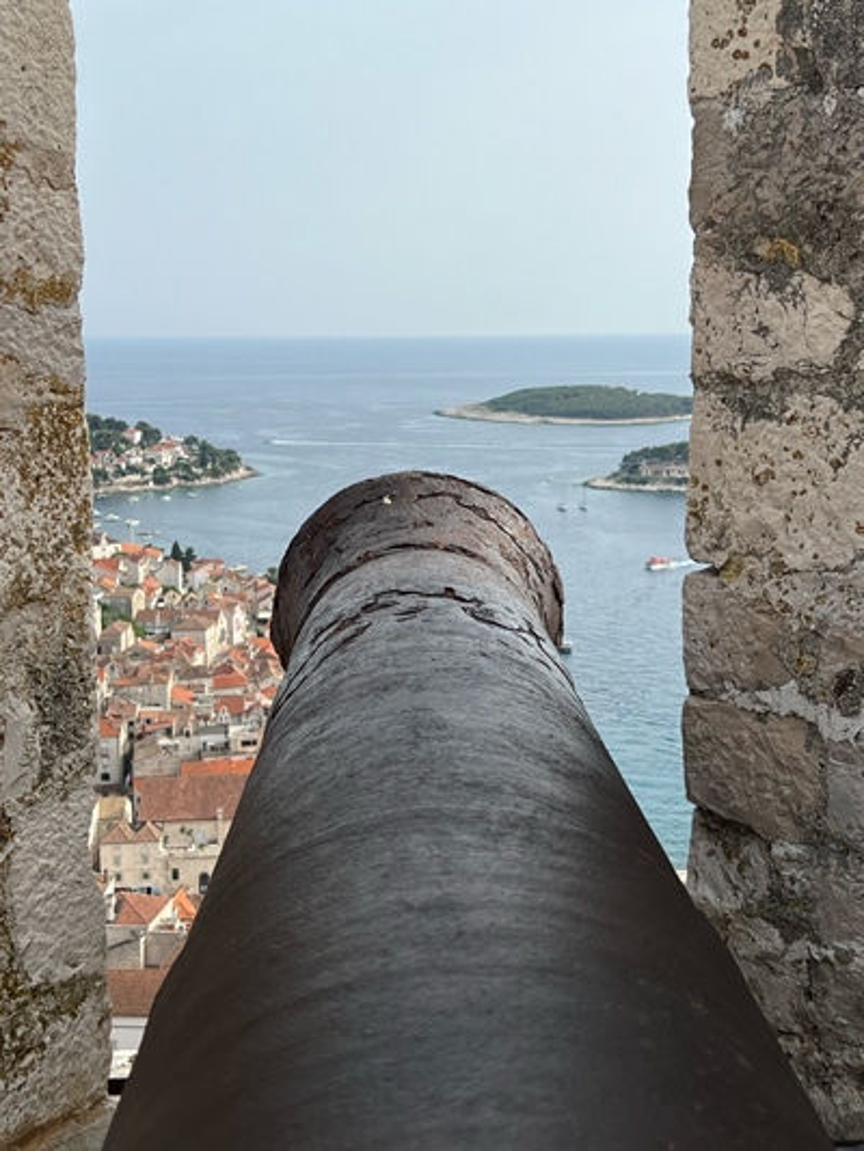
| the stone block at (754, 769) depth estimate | 4.1 m |
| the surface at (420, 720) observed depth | 3.7 m |
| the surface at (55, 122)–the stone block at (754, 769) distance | 1.8 m |
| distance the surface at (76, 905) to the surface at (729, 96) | 1.9 m |
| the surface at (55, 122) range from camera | 4.0 m |
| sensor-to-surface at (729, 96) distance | 4.1 m |
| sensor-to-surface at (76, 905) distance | 4.0 m |
